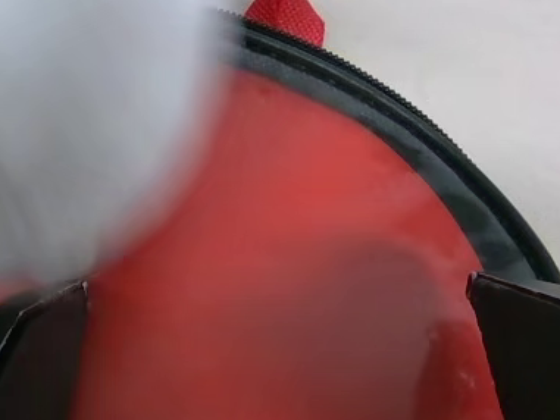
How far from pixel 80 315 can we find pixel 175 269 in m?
0.02

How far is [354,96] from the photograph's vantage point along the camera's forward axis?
130 millimetres

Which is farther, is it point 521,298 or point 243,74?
point 243,74

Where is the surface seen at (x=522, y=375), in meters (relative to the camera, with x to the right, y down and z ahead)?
(0.035, 0.024, 0.088)

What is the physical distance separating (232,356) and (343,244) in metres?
0.03

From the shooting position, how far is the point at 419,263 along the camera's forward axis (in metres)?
0.12

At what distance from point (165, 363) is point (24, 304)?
2.7 centimetres

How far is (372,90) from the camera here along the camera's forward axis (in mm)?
130

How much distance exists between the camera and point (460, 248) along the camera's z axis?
11.9 centimetres

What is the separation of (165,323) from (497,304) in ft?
0.17

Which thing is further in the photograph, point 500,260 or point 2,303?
point 500,260

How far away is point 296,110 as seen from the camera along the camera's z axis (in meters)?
0.12

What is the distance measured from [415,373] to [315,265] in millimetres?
26

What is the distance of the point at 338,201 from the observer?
0.386 feet

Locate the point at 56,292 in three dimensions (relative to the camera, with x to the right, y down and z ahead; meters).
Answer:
(-0.031, 0.012, 0.078)

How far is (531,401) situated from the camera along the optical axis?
0.09 meters

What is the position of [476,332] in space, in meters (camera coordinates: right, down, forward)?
(0.036, 0.022, 0.110)

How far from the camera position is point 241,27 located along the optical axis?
4.95 inches

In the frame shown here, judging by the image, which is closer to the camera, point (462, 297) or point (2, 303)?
point (2, 303)

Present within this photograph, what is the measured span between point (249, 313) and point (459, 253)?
4.5 centimetres

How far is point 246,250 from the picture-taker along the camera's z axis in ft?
0.35
